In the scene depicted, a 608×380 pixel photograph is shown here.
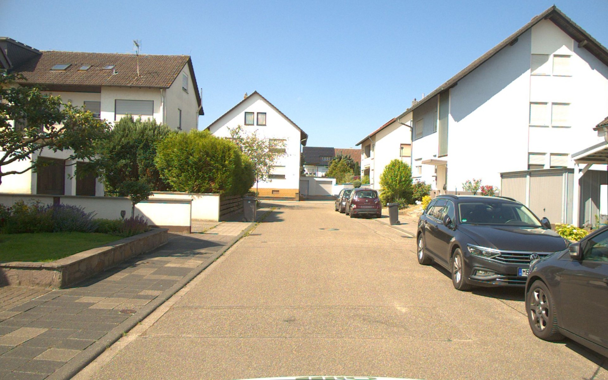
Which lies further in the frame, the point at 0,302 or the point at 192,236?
the point at 192,236

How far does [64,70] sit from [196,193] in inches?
723

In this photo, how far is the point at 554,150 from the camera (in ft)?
97.8

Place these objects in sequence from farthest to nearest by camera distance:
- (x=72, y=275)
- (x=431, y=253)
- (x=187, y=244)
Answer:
(x=187, y=244) → (x=431, y=253) → (x=72, y=275)

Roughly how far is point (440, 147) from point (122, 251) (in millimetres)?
25438

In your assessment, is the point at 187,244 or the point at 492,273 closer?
the point at 492,273

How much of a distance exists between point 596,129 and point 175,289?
41.9 ft

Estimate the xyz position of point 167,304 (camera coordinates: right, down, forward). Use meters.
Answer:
(-1.89, 1.49, 6.82)

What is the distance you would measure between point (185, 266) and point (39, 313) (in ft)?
12.3

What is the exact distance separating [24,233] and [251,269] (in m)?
5.98

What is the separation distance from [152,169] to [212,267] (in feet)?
46.4

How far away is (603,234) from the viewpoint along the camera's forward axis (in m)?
4.82

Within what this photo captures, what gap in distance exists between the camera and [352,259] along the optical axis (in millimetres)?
11046

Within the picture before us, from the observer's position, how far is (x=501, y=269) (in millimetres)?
7464

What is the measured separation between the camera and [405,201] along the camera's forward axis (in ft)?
114

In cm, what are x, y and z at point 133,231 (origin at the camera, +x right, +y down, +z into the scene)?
(-397, 96, 1157)

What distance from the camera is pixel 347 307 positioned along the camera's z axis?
661cm

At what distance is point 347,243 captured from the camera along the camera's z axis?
14123mm

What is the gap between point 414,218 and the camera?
27.2 meters

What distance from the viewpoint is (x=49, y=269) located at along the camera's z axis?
720 centimetres

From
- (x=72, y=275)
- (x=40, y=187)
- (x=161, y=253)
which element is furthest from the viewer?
(x=40, y=187)

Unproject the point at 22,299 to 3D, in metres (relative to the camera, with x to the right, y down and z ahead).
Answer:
(-3.73, 1.39, 6.65)

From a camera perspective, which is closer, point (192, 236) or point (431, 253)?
point (431, 253)
